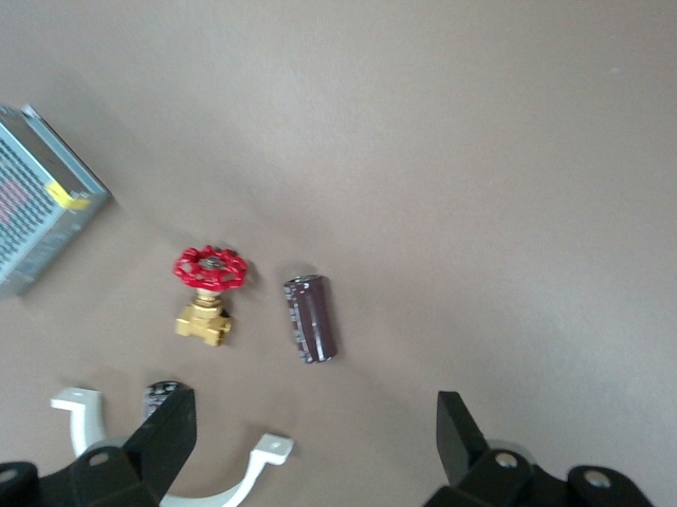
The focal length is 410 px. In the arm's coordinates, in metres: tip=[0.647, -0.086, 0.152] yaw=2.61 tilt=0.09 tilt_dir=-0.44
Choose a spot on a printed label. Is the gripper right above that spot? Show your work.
Printed label: at (11, 201)
Going straight down, the gripper lands at: (347, 318)
Offset right in the picture ≈ -0.247 m
Offset up in the picture ≈ 0.097 m
Picture right, in the arm's axes = (cos(yaw), sin(yaw)) = (cos(2.61), sin(2.61)) = (-0.862, 0.507)
Picture up, in the arm's axes = (-sin(yaw), cos(yaw)) = (-0.507, -0.862)
Move = offset right · picture right + offset up · picture up = -0.247 · (-0.862, 0.507) + 0.097 · (-0.507, -0.862) = (0.164, -0.209) m
Target = tip + move = (0.647, -0.086) + (0.164, -0.209) = (0.811, -0.295) m
Length of the move = √(0.164² + (-0.209)²) = 0.266 m
Lined up (within 0.02 m)? 0.266 ≥ 0.02, so no
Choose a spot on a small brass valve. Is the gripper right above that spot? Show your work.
Small brass valve: at (208, 297)
Going straight down, the gripper lands at: (347, 318)
Offset right in the picture ≈ -0.102 m
Offset up in the picture ≈ 0.021 m
Picture right, in the arm's axes = (cos(yaw), sin(yaw)) = (cos(2.61), sin(2.61)) = (-0.862, 0.507)
Picture up, in the arm's axes = (-sin(yaw), cos(yaw)) = (-0.507, -0.862)
Move = offset right · picture right + offset up · picture up = -0.102 · (-0.862, 0.507) + 0.021 · (-0.507, -0.862) = (0.077, -0.070) m
Target = tip + move = (0.647, -0.086) + (0.077, -0.070) = (0.724, -0.156) m
Length of the move = √(0.077² + (-0.070)²) = 0.104 m
Lined up (within 0.02 m)? 0.104 ≥ 0.02, so no
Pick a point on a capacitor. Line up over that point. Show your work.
Capacitor: at (311, 319)
Going straight down, the gripper lands at: (347, 318)
Offset right in the picture ≈ -0.025 m
Offset up in the picture ≈ 0.005 m
Picture right, in the arm's axes = (cos(yaw), sin(yaw)) = (cos(2.61), sin(2.61)) = (-0.862, 0.507)
Picture up, in the arm's axes = (-sin(yaw), cos(yaw)) = (-0.507, -0.862)
Move = offset right · picture right + offset up · picture up = -0.025 · (-0.862, 0.507) + 0.005 · (-0.507, -0.862) = (0.019, -0.017) m
Target = tip + move = (0.647, -0.086) + (0.019, -0.017) = (0.666, -0.103) m
Length of the move = √(0.019² + (-0.017)²) = 0.025 m
Lined up to begin with (within 0.02 m)? 0.025 ≥ 0.02, so no
